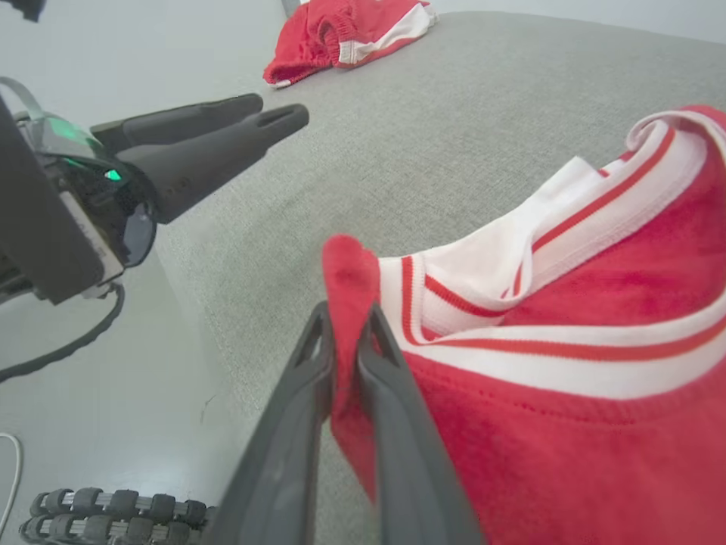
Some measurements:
Which is farther from the spot the photo was taken from, pixel x=428, y=63 or pixel x=102, y=263?
=> pixel x=428, y=63
How much farther from the camera is pixel x=318, y=141 than pixel x=73, y=278? (in inches)
=> 8.5 inches
Does pixel x=237, y=343 sit beyond the 5.4 inches mark from the camera? (yes/no)
=> yes
In this picture, how far from the camera is pixel x=433, y=91? (in inches)
=> 12.9 inches
How far from the camera would you say pixel x=528, y=147 is? (in inches)
=> 9.1 inches
